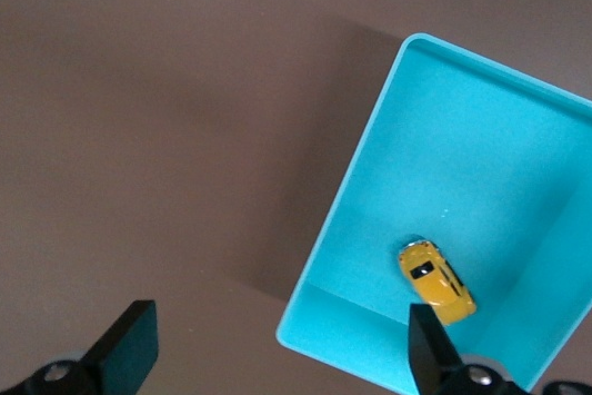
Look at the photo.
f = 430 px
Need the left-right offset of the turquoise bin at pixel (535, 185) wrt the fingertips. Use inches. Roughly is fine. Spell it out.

right nine inches

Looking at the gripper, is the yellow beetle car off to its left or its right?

right

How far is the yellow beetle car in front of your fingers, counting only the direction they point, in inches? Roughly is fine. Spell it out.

eleven inches

